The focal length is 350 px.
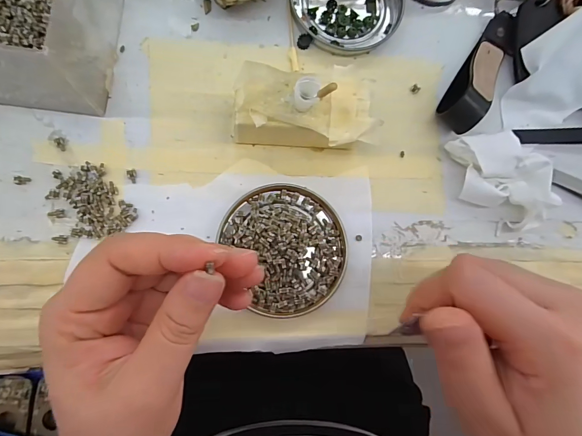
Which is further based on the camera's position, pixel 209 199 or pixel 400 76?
pixel 400 76

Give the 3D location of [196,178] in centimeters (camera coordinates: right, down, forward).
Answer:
(-6.1, -2.5, 22.1)

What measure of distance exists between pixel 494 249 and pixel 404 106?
0.114 meters

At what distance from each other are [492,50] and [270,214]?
0.197 meters

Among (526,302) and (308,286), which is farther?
(308,286)

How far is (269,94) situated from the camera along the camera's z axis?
20.1 centimetres

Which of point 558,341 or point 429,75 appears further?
point 429,75

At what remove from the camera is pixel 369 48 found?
0.817 ft

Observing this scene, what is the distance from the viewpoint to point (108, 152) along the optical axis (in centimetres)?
21.6

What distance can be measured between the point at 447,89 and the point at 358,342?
0.183 m

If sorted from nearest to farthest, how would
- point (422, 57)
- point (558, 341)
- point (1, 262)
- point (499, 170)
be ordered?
point (558, 341) → point (1, 262) → point (499, 170) → point (422, 57)

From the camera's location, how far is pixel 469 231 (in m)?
0.243

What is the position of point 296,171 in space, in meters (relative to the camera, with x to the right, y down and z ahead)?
(0.003, -0.030, 0.230)

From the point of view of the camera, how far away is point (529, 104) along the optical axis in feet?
0.838

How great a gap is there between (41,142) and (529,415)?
28.6 cm

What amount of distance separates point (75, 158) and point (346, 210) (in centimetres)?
17.5

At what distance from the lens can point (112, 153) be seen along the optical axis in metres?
0.216

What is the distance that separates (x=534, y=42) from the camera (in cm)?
24.6

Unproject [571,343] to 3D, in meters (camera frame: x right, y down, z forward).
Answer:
(0.103, 0.046, 0.135)

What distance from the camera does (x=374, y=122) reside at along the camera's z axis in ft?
0.687

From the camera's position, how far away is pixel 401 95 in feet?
0.814

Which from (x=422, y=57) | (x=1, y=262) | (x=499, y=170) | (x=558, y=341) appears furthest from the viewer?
(x=422, y=57)

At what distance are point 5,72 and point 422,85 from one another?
10.58 inches
